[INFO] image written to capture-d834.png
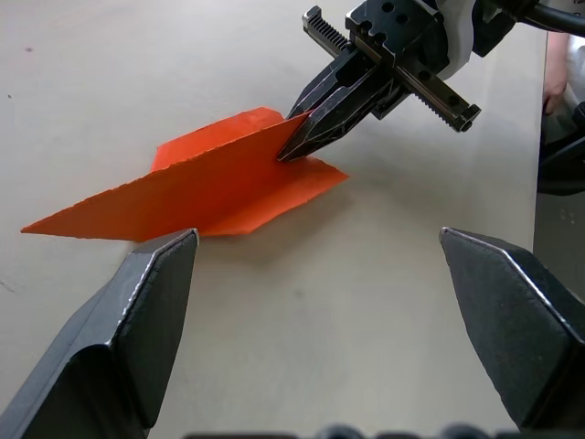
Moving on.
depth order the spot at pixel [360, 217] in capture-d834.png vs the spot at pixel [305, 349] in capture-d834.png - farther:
The spot at pixel [360, 217] in capture-d834.png.
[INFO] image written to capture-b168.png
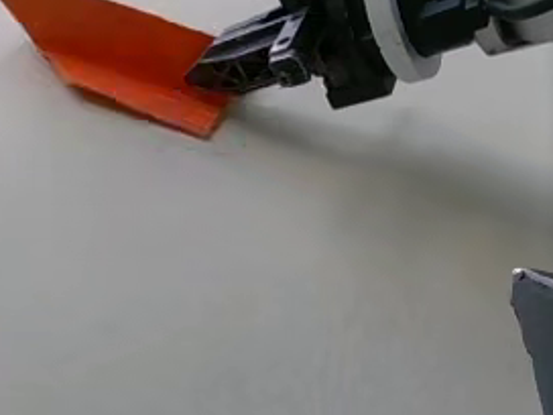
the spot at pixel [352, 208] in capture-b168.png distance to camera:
360 millimeters.
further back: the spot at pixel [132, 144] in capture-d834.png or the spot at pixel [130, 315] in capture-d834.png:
The spot at pixel [132, 144] in capture-d834.png.
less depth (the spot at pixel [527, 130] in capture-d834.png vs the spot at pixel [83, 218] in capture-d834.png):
The spot at pixel [83, 218] in capture-d834.png.
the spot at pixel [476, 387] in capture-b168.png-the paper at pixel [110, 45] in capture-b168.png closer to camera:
The spot at pixel [476, 387] in capture-b168.png.
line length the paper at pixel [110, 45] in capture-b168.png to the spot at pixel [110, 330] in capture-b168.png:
182 millimeters.
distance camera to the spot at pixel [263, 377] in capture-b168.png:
270 millimeters.
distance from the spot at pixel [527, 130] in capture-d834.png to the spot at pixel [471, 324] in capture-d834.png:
284 millimeters.
